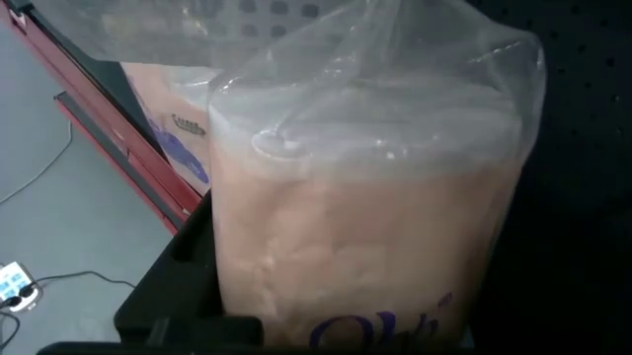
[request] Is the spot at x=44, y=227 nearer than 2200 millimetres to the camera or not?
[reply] yes
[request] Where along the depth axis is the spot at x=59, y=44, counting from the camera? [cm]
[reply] 55.1 centimetres
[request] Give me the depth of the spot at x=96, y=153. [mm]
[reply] 1455 millimetres
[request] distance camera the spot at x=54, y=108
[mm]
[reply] 1538 millimetres
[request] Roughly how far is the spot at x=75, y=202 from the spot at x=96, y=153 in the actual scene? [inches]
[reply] 9.1 inches
